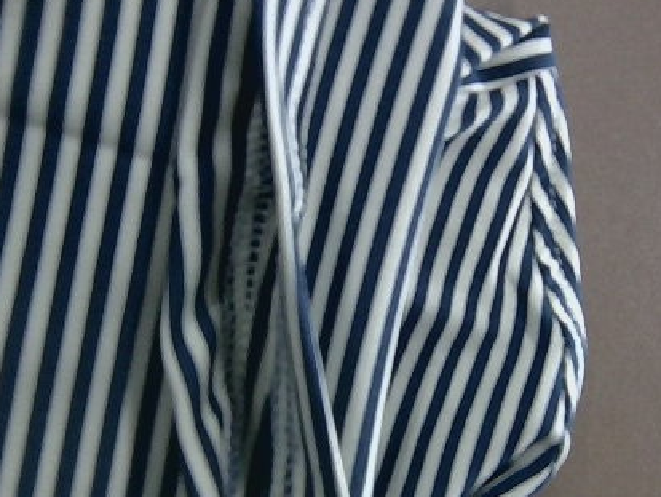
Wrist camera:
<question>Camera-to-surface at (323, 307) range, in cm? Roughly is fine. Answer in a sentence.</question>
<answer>That's 14cm.</answer>
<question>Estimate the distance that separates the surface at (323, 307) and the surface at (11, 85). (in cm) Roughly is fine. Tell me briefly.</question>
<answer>Best guess: 7cm.</answer>
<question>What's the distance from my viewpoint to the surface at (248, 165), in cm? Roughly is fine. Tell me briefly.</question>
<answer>14cm.</answer>
